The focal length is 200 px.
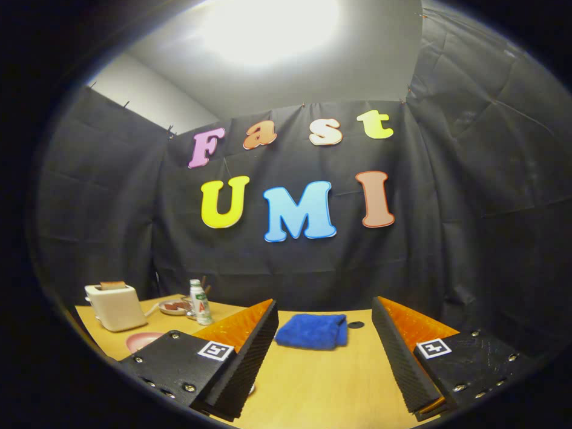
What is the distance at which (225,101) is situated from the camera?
98.1cm

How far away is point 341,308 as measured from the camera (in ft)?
1.96

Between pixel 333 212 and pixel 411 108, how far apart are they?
0.53 metres

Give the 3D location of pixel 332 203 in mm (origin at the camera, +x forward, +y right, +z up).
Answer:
(648, 152, 45)

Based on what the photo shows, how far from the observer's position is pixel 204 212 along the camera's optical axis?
2.488 feet

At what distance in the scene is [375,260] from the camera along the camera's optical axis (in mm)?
585

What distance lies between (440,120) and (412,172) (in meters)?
0.25

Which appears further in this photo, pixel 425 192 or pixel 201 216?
pixel 201 216

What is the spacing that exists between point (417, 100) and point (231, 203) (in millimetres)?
808

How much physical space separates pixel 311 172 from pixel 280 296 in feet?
1.67

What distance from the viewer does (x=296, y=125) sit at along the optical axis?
2.384 ft

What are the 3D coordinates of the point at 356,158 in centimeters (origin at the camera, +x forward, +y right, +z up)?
(64.5, 24.0, 23.3)

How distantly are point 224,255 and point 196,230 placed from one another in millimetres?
177

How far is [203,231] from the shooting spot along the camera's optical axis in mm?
747

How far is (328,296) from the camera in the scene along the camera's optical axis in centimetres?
61.1

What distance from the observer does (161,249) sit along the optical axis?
31.63 inches

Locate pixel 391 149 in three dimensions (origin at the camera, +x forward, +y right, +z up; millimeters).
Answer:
(602, 366, 278)

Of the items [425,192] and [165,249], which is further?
[165,249]

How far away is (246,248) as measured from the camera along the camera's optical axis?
692 millimetres

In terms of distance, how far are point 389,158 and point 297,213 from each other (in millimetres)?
397
